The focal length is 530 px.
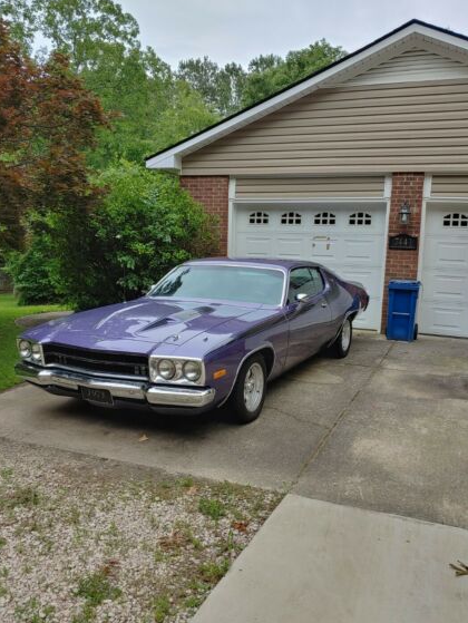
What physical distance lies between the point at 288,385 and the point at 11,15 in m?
31.2

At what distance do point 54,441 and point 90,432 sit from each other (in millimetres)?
315

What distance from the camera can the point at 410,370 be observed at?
686cm

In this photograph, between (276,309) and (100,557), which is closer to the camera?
(100,557)

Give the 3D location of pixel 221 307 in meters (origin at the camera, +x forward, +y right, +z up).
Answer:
(5.27, -0.13, 0.04)

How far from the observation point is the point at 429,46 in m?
8.74

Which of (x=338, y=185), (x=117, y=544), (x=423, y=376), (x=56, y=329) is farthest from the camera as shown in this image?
(x=338, y=185)

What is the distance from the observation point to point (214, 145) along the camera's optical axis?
10.3 m

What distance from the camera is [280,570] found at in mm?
2613

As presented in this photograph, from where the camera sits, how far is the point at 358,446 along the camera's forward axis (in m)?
4.25

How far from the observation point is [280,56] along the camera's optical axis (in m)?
42.9

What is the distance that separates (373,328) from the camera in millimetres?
9805

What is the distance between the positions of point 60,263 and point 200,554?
737 centimetres

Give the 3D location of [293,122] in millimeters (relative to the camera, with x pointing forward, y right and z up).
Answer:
(9717, 1085, 3448)

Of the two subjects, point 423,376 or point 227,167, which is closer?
point 423,376

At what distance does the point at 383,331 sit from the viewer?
956cm

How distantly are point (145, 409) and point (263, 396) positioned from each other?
48.0 inches

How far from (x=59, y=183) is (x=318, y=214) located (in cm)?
482

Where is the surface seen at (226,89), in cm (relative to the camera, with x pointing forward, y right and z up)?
(5243, -72, 2179)

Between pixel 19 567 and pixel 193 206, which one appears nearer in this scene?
pixel 19 567

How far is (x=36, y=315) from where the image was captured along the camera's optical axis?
11.6m

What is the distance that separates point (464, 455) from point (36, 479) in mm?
3176

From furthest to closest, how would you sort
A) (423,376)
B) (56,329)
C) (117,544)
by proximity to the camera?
(423,376)
(56,329)
(117,544)
